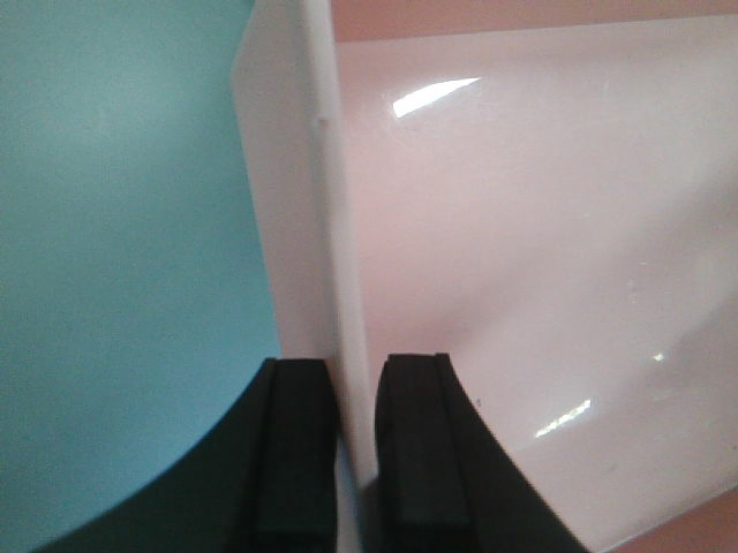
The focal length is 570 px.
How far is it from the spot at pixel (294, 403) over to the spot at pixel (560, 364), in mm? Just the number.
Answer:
175
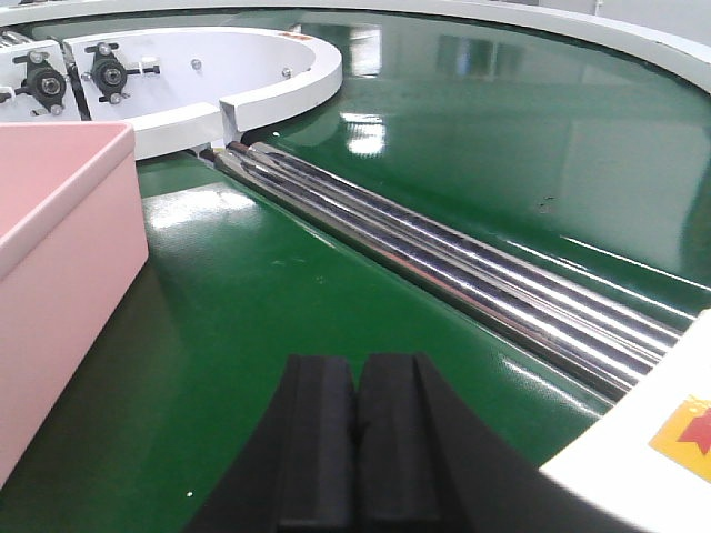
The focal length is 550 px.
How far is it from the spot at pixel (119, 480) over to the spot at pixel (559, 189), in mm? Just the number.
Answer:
420
